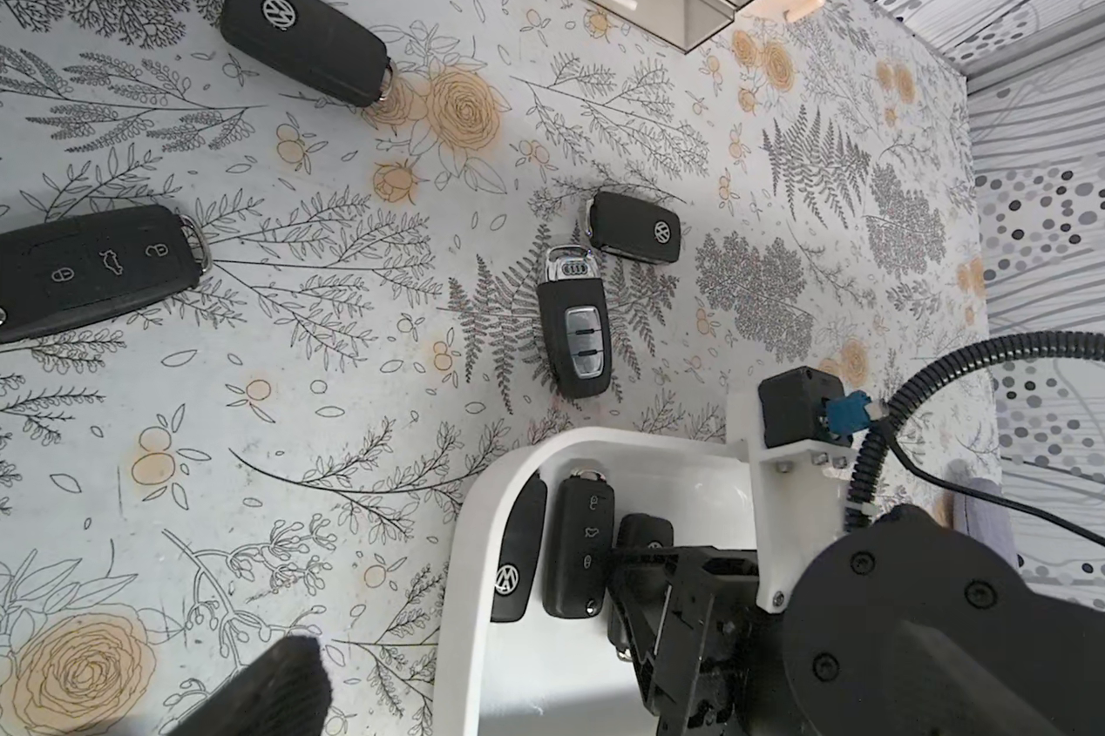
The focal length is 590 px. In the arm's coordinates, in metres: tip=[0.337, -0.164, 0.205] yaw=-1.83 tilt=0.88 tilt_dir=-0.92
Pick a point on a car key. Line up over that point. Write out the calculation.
Car key: at (50, 278)
Going straight down, the gripper lands at: (324, 523)
Gap right in the picture ≈ -0.095 m
Gap up in the picture ≈ 0.082 m
Picture right, in the arm's axes = (cos(yaw), sin(yaw)) = (cos(-1.83), sin(-1.83)) = (-0.256, -0.967)
Picture up, in the arm's axes = (-sin(yaw), cos(yaw)) = (0.967, -0.256)
Move = gap right × picture right + gap up × picture up = -0.095 × (-0.256, -0.967) + 0.082 × (0.967, -0.256) = (0.104, 0.071) m
Goal = tip + move = (0.337, -0.164) + (0.104, 0.071) = (0.441, -0.093) m
Distance to move = √(0.104² + 0.071²) = 0.126 m
Lined up before moving (within 0.02 m)? 0.126 ≥ 0.02, so no
